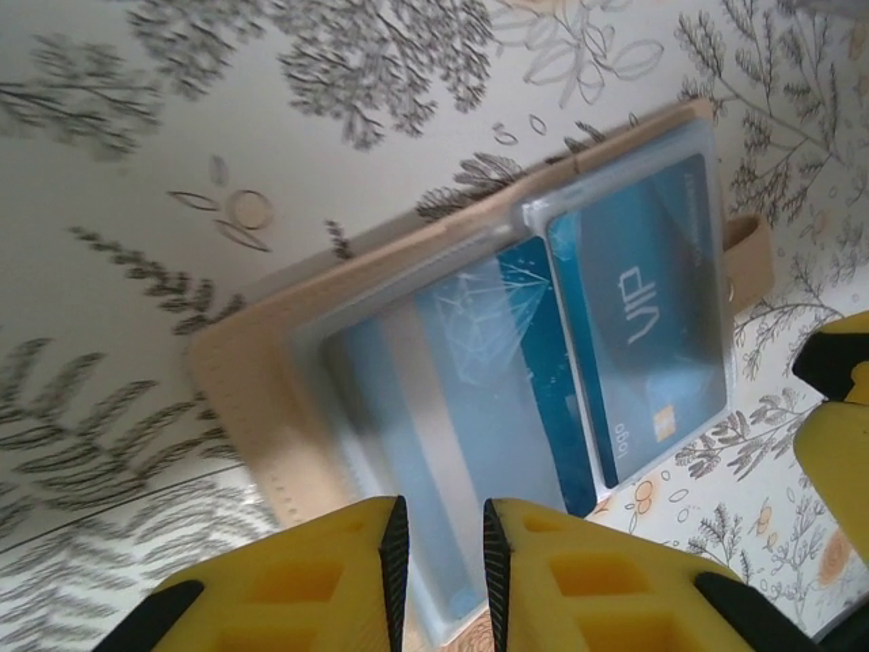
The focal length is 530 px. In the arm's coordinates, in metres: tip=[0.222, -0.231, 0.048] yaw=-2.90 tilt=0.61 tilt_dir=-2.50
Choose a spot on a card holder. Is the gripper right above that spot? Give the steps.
Card holder: pixel (264, 360)
Where the gripper would land: (385, 464)
Gap right in the image ≈ -0.022 m
Gap up in the image ≈ 0.025 m
Image right, in the arm's axes = (cos(yaw), sin(yaw)) = (cos(-2.90), sin(-2.90)) = (-0.971, -0.239)
Image up, in the arm's axes = (-sin(yaw), cos(yaw)) = (0.239, -0.971)
Move = gap right * image right + gap up * image up = -0.022 * (-0.971, -0.239) + 0.025 * (0.239, -0.971) = (0.027, -0.019) m
Goal = tip + move = (0.222, -0.231) + (0.027, -0.019) = (0.249, -0.250) m
Length of the move = sqrt(0.027^2 + (-0.019)^2) = 0.033 m
Lined up (within 0.02 m)? 0.033 >= 0.02, so no
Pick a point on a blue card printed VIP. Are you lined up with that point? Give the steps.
Blue card printed VIP: pixel (632, 251)
Where the gripper would land: (385, 464)
Gap right in the image ≈ 0.072 m
Gap up in the image ≈ 0.042 m
Image right, in the arm's axes = (cos(yaw), sin(yaw)) = (cos(-2.90), sin(-2.90)) = (-0.971, -0.239)
Image up, in the arm's axes = (-sin(yaw), cos(yaw)) = (0.239, -0.971)
Move = gap right * image right + gap up * image up = 0.072 * (-0.971, -0.239) + 0.042 * (0.239, -0.971) = (-0.060, -0.058) m
Goal = tip + move = (0.222, -0.231) + (-0.060, -0.058) = (0.162, -0.289) m
Length of the move = sqrt((-0.060)^2 + (-0.058)^2) = 0.083 m
Lined up (within 0.02 m)? 0.083 >= 0.02, so no
